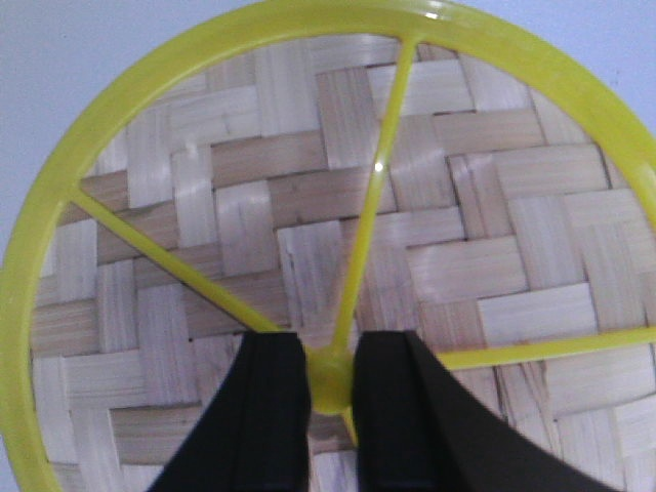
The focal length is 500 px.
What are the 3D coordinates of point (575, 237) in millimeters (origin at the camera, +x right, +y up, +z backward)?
(72, -1, -146)

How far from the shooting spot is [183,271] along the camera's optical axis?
0.456 ft

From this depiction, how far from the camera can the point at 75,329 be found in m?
0.144

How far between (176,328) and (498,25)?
13.2 cm

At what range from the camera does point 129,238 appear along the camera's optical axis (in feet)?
0.470

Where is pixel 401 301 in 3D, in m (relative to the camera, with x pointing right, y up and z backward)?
(0.021, -0.018, -0.137)

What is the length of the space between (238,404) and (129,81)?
0.108m

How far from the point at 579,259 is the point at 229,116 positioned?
10.9 centimetres

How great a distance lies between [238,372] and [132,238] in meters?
0.066

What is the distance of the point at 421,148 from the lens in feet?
0.482

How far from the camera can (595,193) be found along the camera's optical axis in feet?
0.494

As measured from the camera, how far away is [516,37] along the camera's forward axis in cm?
15.8

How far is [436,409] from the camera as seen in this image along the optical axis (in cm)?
8.3

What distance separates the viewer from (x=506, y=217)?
14.5cm

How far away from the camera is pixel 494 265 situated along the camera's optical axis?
141 millimetres

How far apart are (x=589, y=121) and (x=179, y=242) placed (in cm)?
12.8

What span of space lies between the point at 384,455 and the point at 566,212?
0.327ft

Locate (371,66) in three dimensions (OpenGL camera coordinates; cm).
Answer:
(1.4, 5.0, -15.2)
